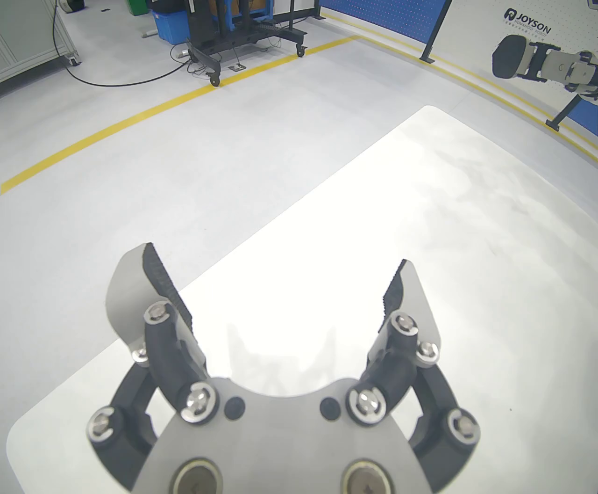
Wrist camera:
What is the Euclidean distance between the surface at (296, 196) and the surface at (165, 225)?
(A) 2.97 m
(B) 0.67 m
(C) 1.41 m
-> B
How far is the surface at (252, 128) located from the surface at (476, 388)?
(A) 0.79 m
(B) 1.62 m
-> B
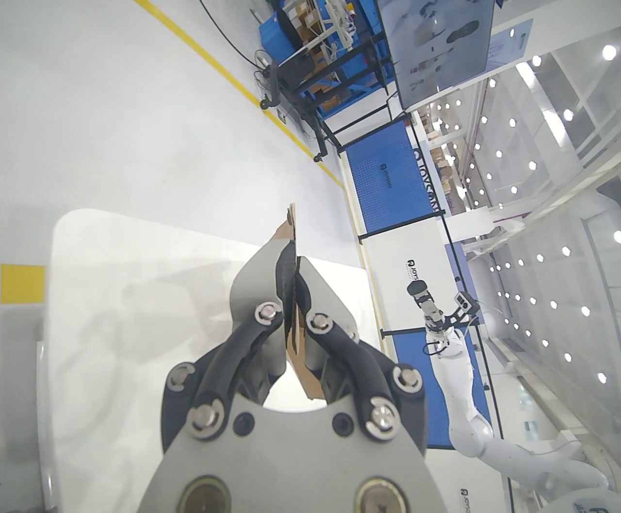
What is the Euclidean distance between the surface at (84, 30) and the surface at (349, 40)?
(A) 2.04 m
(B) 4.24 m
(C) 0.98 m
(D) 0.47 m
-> A
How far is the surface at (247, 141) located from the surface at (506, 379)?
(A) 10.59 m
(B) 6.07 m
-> B
